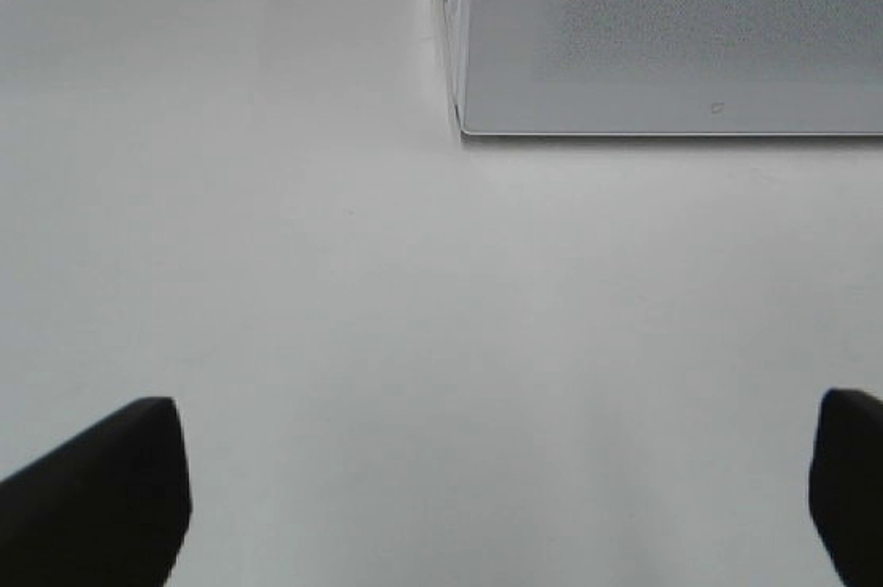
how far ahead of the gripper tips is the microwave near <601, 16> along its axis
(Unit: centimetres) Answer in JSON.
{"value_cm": 37.9}
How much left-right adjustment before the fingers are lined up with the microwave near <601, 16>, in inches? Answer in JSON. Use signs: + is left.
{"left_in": -2.4}
